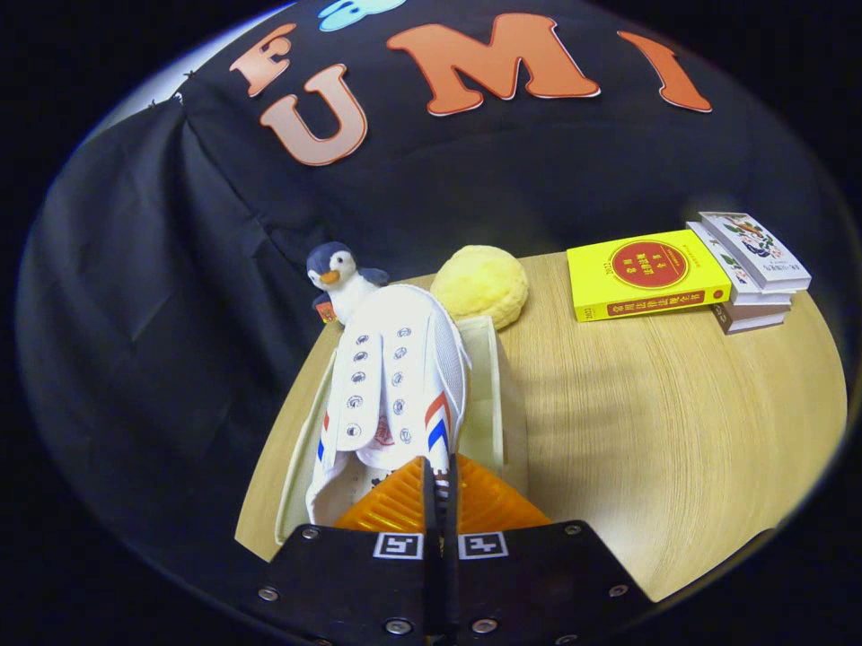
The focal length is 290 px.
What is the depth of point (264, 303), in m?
0.824
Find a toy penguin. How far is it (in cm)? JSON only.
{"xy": [340, 278], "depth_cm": 50.4}
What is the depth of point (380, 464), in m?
0.142
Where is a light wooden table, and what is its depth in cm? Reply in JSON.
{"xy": [664, 423], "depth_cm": 25.9}
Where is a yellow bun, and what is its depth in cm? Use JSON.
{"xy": [481, 283], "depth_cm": 40.6}
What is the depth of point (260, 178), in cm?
62.9
